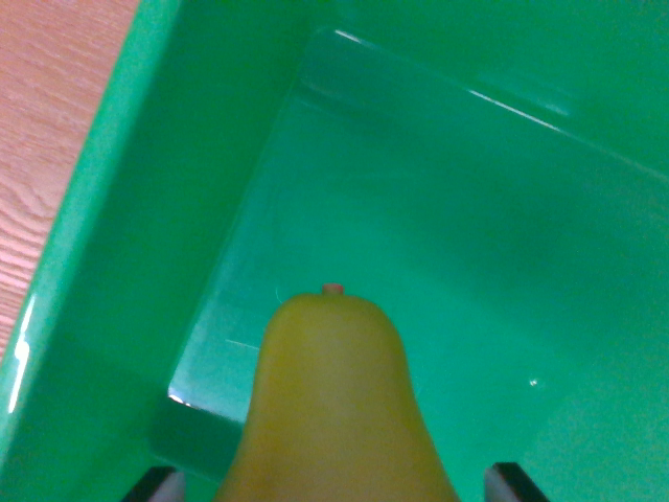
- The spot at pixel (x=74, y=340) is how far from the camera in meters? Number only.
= 0.211
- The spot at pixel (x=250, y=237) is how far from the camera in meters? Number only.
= 0.315
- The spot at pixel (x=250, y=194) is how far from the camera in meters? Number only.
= 0.312
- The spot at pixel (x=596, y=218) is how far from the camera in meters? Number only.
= 0.312
